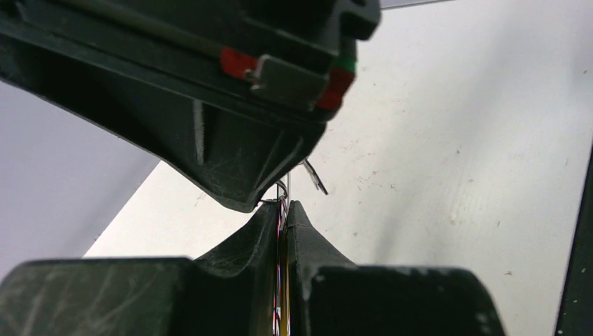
The spot at <517, 201> is at a depth of 308 millimetres.
The spot at <549, 151> lies at a distance from the spot at <17, 156> of about 791 millimetres.
The direct distance between the spot at <134, 117> and the spot at <553, 112> works out to 436 millimetres.
Along the optical axis, the spot at <556, 188> is offset behind the spot at <165, 19> by 259 millimetres.
